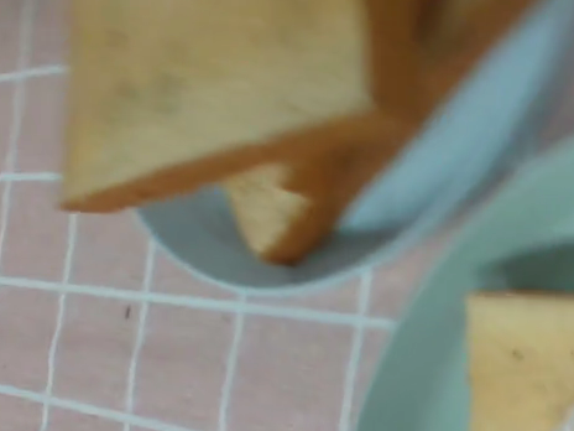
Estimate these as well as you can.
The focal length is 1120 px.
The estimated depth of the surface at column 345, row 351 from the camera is twenty-nine centimetres.
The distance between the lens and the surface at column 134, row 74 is twenty-eight centimetres.
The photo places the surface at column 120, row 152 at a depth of twenty-eight centimetres.
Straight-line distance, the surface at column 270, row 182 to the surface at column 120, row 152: four centimetres.
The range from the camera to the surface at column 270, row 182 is twenty-nine centimetres.
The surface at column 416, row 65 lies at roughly twenty-five centimetres from the camera.
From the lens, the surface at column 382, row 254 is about twenty-six centimetres away.
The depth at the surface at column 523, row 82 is twenty-five centimetres.
